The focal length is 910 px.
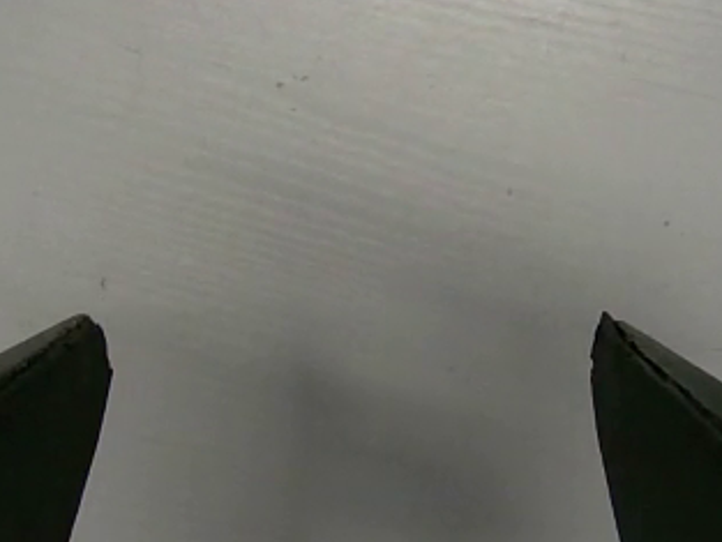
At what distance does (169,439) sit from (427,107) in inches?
4.55

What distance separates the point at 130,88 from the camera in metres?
0.233

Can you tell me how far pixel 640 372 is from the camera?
122 millimetres

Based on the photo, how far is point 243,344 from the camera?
0.246 m

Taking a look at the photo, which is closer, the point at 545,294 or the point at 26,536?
the point at 26,536

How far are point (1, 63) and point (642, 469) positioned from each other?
190 mm

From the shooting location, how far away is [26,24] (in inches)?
9.09

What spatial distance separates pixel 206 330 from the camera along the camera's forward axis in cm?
24.6

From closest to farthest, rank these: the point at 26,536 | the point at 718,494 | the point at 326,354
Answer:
the point at 718,494 → the point at 26,536 → the point at 326,354

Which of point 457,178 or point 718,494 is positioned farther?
point 457,178

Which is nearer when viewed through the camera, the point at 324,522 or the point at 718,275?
the point at 718,275

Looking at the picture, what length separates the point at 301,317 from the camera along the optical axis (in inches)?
9.57

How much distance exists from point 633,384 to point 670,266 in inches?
4.56

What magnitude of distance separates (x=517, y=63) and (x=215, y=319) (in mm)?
104

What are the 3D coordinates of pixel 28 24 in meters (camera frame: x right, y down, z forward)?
(-0.085, -0.063, 0.231)

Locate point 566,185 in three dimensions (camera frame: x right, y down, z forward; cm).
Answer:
(5.3, -2.2, 23.0)

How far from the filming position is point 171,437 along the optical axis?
25.4 cm

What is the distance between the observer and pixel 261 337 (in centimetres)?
24.5

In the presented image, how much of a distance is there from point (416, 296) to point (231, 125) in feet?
0.215

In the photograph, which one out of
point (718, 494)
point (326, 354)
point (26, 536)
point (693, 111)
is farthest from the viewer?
point (326, 354)

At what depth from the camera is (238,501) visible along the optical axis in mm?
257

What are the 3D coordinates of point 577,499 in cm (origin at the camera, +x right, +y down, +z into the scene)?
(6.0, 6.3, 24.9)

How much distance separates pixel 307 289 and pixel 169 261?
0.038 m
